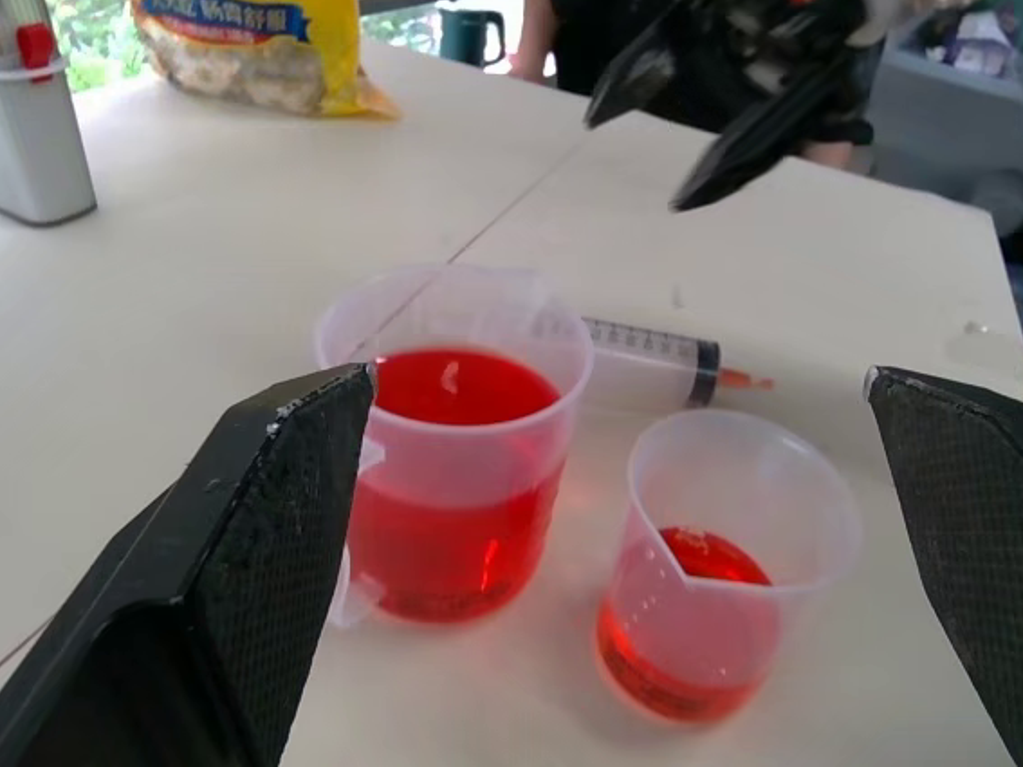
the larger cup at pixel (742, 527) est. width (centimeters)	6.0
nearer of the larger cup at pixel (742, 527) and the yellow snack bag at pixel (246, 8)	larger cup
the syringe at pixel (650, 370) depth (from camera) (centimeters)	37.1
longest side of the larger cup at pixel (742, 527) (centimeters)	10.6
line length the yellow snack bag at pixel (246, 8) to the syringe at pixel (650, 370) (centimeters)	42.5
